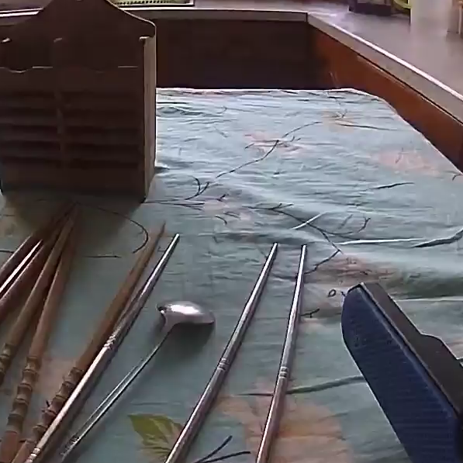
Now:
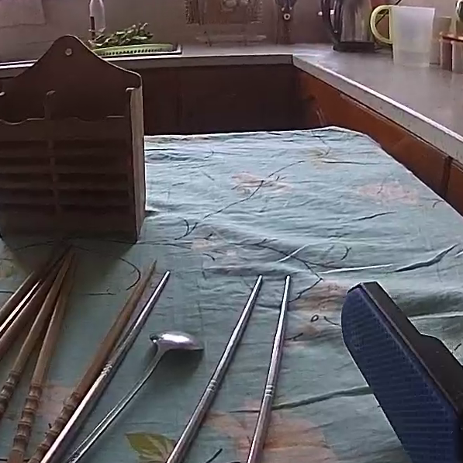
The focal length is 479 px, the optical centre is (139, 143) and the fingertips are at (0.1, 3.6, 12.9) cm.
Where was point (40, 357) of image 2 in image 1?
[39, 325]
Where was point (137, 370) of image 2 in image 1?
[143, 343]
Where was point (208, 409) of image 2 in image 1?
[217, 391]
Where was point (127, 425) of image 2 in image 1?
[131, 405]
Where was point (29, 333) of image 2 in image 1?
[28, 298]
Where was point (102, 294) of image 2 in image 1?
[108, 257]
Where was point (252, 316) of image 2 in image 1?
[266, 287]
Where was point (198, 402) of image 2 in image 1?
[207, 382]
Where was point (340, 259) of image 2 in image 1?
[358, 229]
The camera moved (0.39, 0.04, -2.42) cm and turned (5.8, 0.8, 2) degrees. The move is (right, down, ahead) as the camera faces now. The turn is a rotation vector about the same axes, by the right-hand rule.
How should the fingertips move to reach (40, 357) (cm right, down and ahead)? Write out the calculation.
Match in image 1: (39, 325)
Lens distortion: too large to triangulate
Depth by eye ≈ 25.5 cm
Right of the camera ≈ -5.8 cm
Down from the camera ≈ 12.5 cm
Offset = (right, down, depth) − fingertips = (-5.8, 12.5, 25.5) − (0.1, 3.6, 12.9) = (-5.9, 8.9, 12.6) cm
Would the fingertips close on that exact spot? no
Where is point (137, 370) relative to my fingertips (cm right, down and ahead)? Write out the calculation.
Match in image 1: (143, 343)
Lens distortion: too large to triangulate
Depth by eye ≈ 24.8 cm
Right of the camera ≈ -0.1 cm
Down from the camera ≈ 12.8 cm
Offset = (right, down, depth) − fingertips = (-0.1, 12.8, 24.8) − (0.1, 3.6, 12.9) = (-0.2, 9.2, 11.9) cm
Would the fingertips close on that exact spot? no
